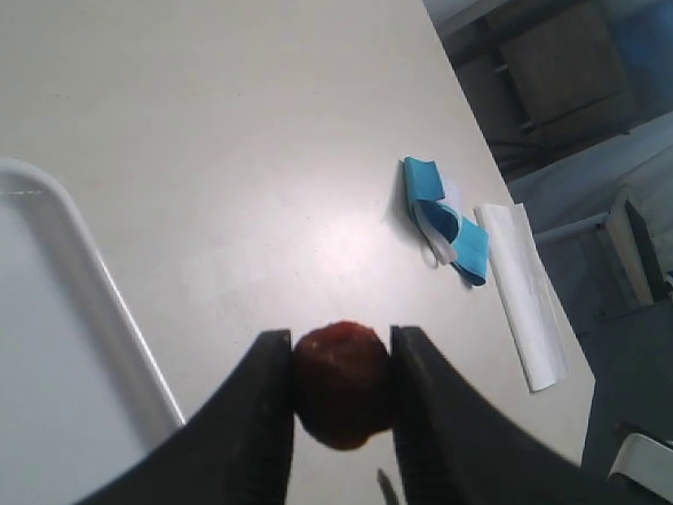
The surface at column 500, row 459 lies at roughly 7cm from the camera.
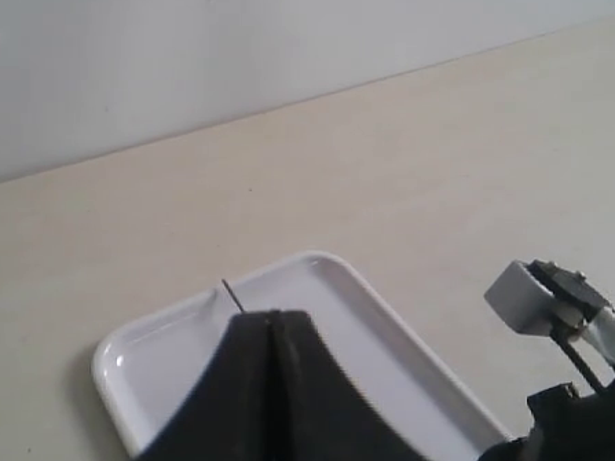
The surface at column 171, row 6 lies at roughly 51cm from the camera.
